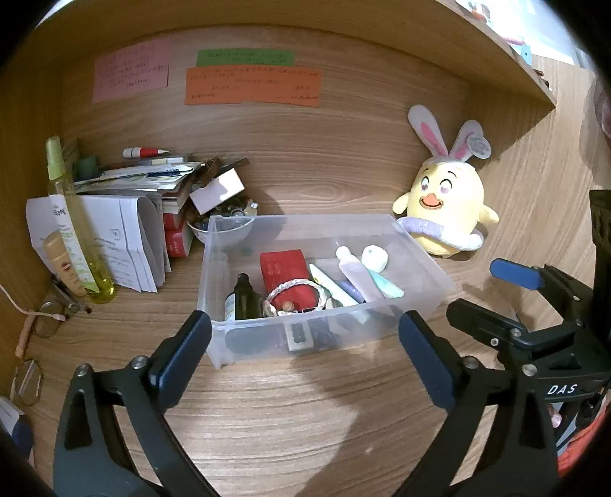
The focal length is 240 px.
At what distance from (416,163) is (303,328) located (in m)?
0.39

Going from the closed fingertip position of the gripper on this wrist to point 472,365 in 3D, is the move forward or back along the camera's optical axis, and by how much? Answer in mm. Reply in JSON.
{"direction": "back", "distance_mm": 70}

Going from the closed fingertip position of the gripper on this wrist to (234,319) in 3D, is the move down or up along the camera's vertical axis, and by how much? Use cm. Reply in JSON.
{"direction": "down", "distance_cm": 2.8}

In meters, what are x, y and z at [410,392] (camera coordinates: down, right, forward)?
(0.147, 0.106, 0.186)

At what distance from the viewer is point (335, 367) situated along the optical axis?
0.21 meters

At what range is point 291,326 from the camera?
6.85 inches

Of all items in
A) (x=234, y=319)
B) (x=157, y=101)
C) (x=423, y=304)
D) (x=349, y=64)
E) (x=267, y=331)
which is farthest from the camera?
(x=349, y=64)

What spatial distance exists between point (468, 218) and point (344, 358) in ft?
0.95

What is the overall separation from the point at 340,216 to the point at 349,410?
23.6 cm

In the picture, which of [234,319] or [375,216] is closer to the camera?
[234,319]

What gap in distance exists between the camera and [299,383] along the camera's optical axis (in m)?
0.19

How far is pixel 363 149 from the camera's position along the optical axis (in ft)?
1.23

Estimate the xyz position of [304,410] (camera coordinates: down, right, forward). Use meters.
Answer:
(0.144, -0.001, 0.172)

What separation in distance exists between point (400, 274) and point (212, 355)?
261 mm

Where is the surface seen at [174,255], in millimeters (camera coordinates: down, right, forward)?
(11, -183, 291)

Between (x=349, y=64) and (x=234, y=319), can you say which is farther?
(x=349, y=64)

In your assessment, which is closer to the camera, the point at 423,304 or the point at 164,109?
the point at 423,304

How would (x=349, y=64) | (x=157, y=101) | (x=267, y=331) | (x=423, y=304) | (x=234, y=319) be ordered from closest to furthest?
(x=267, y=331), (x=234, y=319), (x=423, y=304), (x=157, y=101), (x=349, y=64)

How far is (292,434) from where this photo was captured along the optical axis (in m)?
0.15

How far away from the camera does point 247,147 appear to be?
332 millimetres

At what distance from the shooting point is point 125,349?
7.12 inches

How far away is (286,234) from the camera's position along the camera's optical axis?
30.7 centimetres

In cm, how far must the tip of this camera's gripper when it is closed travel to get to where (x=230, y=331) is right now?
6.7

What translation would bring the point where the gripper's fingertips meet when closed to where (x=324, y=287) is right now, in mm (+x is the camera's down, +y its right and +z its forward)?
(14, 24, 155)

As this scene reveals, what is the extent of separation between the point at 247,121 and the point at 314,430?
388 mm

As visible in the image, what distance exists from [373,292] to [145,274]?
0.891 feet

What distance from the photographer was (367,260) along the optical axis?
32.3 cm
